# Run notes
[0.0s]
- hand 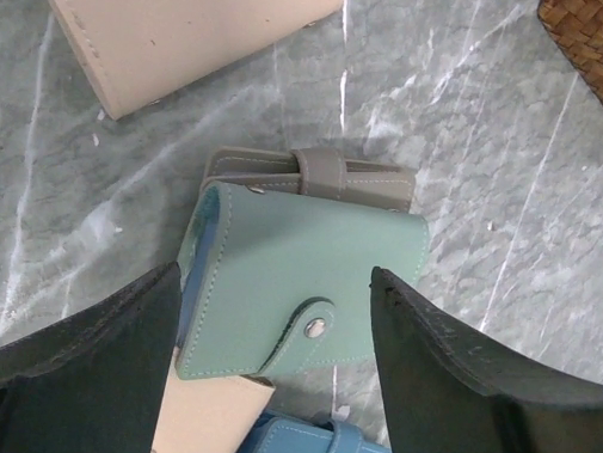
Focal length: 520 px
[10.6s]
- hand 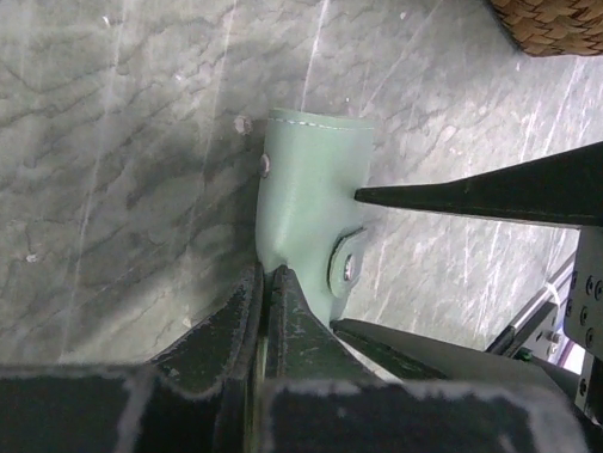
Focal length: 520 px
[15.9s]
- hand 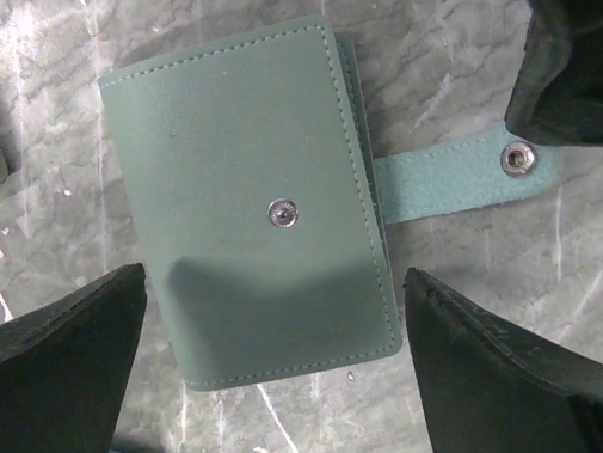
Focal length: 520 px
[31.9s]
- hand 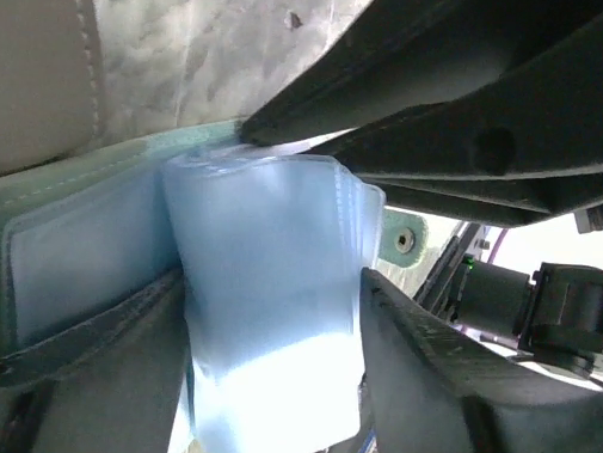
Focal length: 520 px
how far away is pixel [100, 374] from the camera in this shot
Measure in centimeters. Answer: 8
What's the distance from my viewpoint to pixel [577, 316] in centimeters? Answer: 40
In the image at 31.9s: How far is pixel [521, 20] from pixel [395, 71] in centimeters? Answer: 3
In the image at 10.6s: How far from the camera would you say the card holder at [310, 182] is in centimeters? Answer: 15
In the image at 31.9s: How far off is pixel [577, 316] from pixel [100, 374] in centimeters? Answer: 40
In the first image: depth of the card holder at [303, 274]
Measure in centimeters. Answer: 20
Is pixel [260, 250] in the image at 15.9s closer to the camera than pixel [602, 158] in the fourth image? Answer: no
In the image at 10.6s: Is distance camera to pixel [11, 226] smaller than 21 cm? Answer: yes
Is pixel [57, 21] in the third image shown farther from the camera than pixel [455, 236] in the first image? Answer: no
